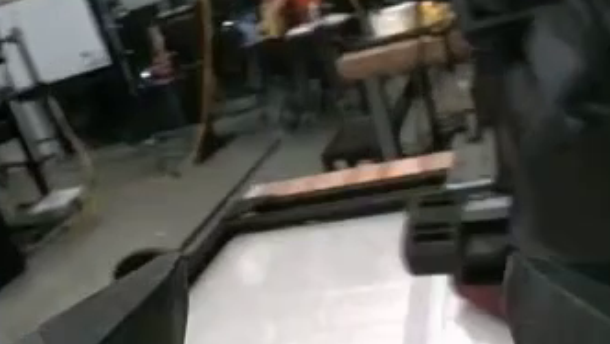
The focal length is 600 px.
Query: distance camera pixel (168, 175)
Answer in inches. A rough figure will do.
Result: 165 in
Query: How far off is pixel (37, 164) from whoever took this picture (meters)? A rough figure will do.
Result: 4.08 m
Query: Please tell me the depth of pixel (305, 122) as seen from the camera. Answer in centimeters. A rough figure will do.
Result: 427 cm
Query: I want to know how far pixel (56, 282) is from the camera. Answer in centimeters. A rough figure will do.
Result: 297 cm
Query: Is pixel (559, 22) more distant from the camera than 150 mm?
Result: yes
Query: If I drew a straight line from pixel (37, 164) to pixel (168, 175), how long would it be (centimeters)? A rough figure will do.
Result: 90 cm
